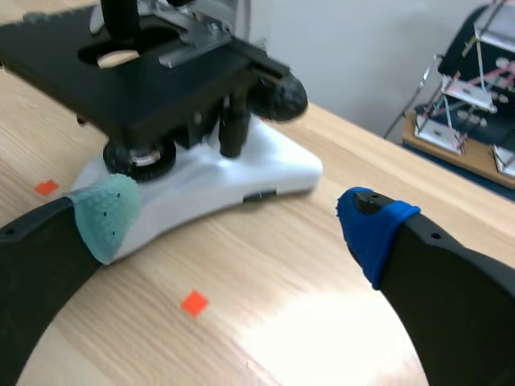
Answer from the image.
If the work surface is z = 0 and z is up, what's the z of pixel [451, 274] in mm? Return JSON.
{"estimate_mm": 236}
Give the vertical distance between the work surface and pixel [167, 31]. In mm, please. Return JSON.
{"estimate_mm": 185}
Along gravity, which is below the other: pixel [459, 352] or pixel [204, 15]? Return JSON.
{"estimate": "pixel [204, 15]"}
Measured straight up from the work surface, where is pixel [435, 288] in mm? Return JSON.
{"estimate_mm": 228}
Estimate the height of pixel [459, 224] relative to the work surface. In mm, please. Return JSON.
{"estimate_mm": 0}
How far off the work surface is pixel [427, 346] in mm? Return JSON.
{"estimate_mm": 214}
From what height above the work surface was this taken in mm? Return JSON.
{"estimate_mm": 296}
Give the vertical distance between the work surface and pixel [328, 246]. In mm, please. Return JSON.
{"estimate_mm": 0}
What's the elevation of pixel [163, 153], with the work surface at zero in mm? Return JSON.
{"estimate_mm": 85}
